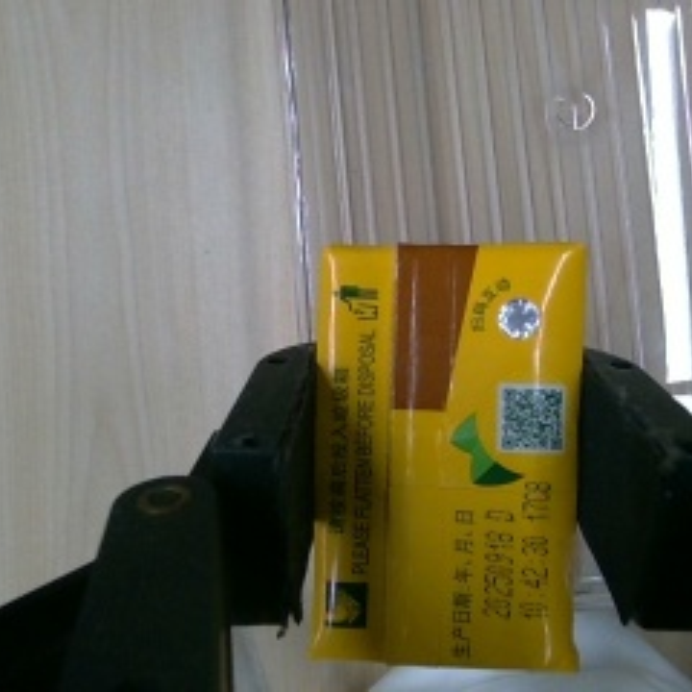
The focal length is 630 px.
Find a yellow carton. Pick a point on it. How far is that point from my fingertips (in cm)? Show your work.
Where the fingertips would meet: pixel (429, 382), depth ≈ 11.2 cm
Yellow carton: pixel (451, 330), depth ≈ 8.0 cm
Forward = object depth - fingertip depth = 8.0 - 11.2 = -3.2 cm
Right of the fingertips ≈ 0.0 cm
Down from the fingertips ≈ -0.9 cm
Total distance = √(forward² + right² + down²) = √((-3.2)² + 0.0² + (-0.9)²) = 3.3 cm
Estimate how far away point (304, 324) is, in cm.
21.0
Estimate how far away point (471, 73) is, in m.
0.208
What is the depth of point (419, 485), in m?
0.080
